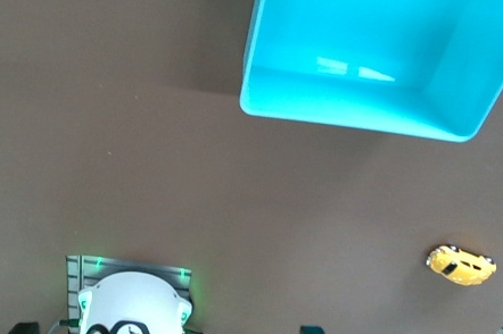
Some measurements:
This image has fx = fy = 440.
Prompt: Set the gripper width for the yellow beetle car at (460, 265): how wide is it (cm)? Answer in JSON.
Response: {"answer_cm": 5.4}

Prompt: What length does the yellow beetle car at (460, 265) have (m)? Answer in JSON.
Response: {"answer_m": 0.098}

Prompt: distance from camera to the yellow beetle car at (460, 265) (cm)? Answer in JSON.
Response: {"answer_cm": 65.0}

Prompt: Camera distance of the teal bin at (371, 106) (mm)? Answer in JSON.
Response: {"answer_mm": 465}

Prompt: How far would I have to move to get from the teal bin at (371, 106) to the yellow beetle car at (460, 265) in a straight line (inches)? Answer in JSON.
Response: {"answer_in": 13.6}

